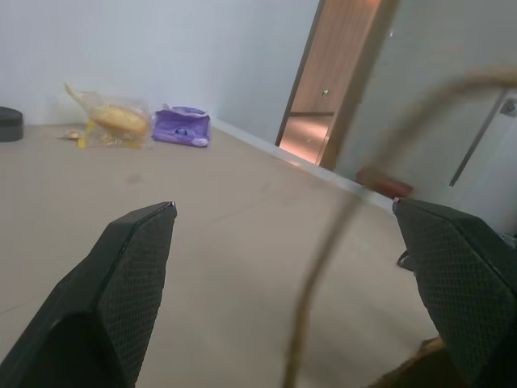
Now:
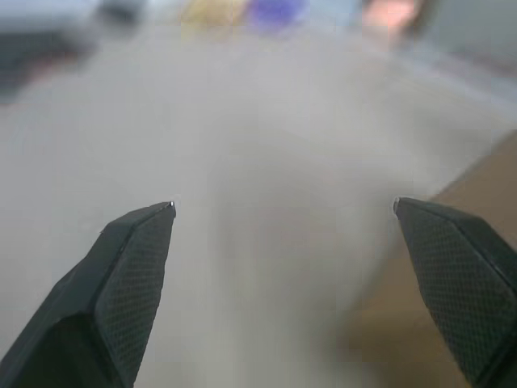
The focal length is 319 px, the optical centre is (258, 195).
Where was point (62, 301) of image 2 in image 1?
on the gripper
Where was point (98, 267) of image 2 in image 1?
on the gripper
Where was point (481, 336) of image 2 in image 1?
on the gripper
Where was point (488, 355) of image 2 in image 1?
on the gripper
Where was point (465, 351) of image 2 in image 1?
on the gripper
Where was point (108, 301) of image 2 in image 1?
on the gripper
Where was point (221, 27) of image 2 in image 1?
[125, 138]
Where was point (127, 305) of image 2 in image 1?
on the gripper
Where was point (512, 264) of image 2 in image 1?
on the gripper
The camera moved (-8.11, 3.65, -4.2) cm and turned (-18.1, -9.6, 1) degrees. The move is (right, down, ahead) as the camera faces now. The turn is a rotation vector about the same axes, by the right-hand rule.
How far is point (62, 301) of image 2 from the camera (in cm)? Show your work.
In image 1: it moves with the camera, so can't triangulate
Depth by eye: about 5.7 cm
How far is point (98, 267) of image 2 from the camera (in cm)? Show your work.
In image 1: it moves with the camera, so can't triangulate
Depth by eye: about 6.3 cm
